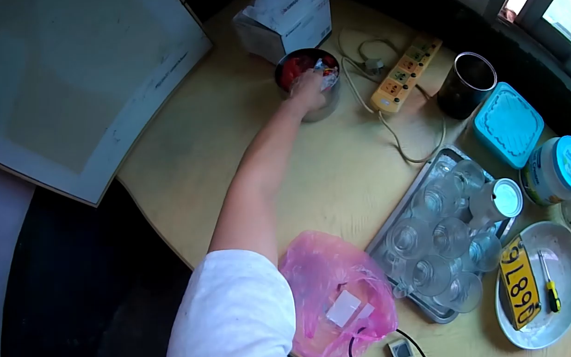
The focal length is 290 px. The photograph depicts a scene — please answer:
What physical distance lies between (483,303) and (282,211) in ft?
1.639

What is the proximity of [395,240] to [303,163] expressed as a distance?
0.264m

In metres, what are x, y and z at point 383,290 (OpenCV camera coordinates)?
(0.175, 0.202, 0.467)

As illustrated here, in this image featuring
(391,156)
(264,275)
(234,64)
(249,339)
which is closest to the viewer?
(249,339)

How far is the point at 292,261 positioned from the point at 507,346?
55.5 cm

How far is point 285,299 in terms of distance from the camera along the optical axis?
0.716ft

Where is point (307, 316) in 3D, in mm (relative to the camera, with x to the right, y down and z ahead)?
(31, 223, 423)

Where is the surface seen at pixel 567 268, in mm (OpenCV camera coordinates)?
(695, 204, 417)

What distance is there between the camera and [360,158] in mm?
618

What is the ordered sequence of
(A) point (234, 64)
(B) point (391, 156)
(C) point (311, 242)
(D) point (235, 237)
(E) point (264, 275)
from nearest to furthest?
(E) point (264, 275)
(D) point (235, 237)
(C) point (311, 242)
(B) point (391, 156)
(A) point (234, 64)

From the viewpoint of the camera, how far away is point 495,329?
0.442 m

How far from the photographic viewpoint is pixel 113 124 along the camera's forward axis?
0.676 m

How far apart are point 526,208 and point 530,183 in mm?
75

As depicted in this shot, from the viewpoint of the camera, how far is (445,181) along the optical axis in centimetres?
51.2

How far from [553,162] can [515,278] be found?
0.868 feet

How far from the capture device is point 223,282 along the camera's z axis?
0.656 ft

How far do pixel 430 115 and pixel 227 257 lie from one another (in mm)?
596

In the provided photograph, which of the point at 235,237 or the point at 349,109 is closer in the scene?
the point at 235,237

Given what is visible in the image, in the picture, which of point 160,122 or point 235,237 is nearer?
point 235,237

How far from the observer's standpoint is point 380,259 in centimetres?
57.4

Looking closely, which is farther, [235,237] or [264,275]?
[235,237]

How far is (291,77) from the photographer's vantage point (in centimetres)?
56.5

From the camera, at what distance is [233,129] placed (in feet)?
2.256
